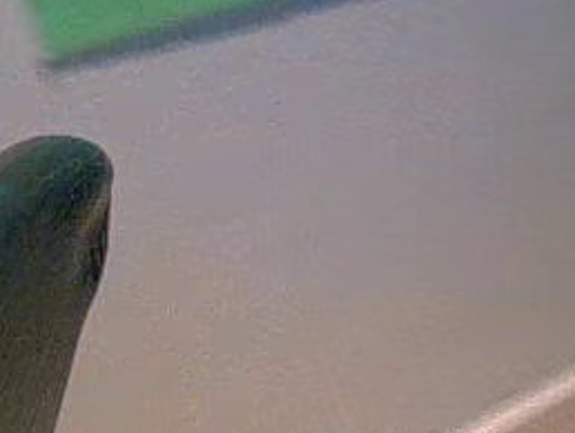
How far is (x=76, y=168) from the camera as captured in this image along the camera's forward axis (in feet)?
0.307

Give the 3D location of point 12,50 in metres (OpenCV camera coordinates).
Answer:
(-0.154, -0.093, 0.506)

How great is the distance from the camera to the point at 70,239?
0.299ft

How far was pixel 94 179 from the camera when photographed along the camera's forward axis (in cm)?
9.8

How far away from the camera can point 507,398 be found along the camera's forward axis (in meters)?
0.895

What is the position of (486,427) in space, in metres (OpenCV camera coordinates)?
(0.195, 0.204, 0.895)

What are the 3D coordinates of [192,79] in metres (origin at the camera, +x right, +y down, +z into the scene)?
(-0.059, -0.086, 0.566)

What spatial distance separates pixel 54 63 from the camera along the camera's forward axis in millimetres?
521

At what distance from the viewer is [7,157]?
92mm

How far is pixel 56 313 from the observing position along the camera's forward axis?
0.293 ft

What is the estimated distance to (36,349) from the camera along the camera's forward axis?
8.4cm

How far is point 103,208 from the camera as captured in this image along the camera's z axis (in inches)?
4.08
